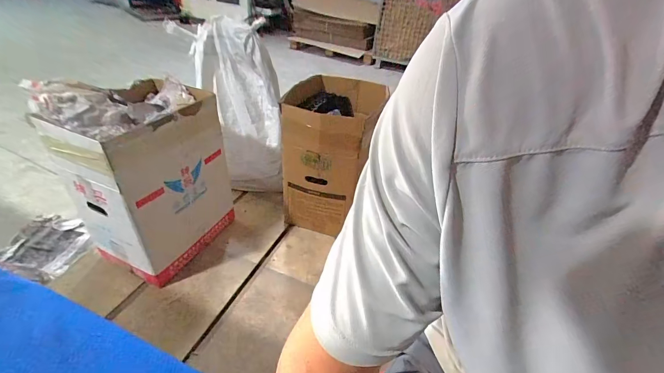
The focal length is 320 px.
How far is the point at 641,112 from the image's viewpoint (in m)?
0.134

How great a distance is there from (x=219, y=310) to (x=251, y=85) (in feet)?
2.993

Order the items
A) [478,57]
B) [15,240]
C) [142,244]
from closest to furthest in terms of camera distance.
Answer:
1. [478,57]
2. [142,244]
3. [15,240]

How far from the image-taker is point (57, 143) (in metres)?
0.815

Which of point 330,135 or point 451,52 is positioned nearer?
point 451,52

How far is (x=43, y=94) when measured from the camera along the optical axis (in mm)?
869

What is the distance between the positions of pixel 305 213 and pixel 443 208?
1141mm

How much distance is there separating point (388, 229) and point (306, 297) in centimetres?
95.6

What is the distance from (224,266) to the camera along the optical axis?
1129 mm

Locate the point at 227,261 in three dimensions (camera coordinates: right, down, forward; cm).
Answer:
(-37.5, 27.2, 115.4)

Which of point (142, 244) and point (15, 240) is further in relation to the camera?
point (15, 240)

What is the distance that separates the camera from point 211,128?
1.051 metres

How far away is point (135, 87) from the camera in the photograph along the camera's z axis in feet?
3.322

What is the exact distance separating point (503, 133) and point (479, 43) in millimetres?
45

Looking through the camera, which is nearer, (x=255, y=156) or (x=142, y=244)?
(x=142, y=244)

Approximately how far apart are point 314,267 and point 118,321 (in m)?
0.608

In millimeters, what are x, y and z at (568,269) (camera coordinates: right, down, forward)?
(133, 47, 180)

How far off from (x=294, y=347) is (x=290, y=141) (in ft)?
3.028

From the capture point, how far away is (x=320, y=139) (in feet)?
3.479

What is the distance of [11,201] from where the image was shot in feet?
4.822

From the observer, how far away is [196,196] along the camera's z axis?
1062 mm

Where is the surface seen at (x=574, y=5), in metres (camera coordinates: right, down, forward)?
(0.104, -0.077, 0.137)

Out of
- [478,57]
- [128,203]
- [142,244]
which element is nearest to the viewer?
[478,57]
